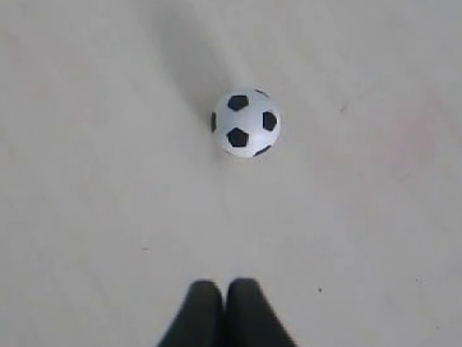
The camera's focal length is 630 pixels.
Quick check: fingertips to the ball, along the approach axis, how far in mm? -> 190mm
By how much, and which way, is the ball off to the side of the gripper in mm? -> Right 10mm
